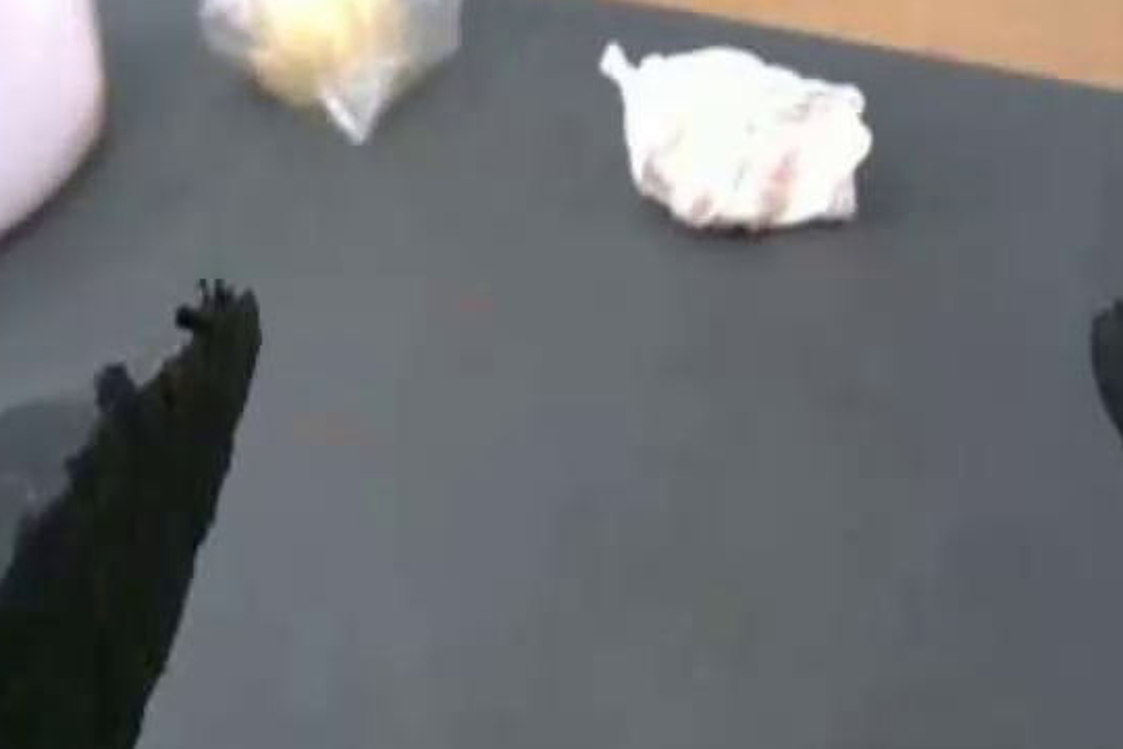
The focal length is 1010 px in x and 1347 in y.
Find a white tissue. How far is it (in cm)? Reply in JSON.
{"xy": [741, 144], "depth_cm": 36.5}
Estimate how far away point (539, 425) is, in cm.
31.5
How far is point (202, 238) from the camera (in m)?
0.391
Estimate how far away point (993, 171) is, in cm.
39.6
